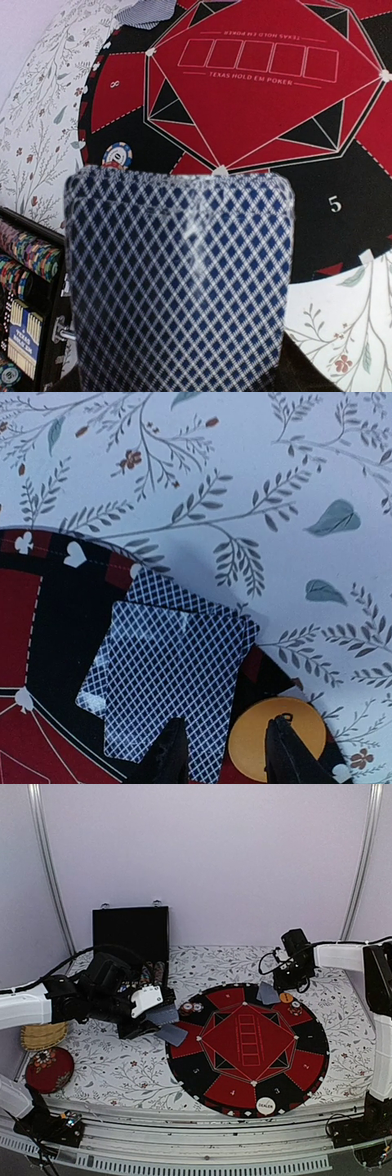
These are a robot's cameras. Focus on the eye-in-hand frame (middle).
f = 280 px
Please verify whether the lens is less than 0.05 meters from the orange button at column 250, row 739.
no
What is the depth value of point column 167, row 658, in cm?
12.6 centimeters
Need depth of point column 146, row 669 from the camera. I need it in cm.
12.7 centimeters
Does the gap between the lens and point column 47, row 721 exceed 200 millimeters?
no
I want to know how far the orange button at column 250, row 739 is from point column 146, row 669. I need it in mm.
61 millimeters
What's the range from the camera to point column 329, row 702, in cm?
12.0 centimeters
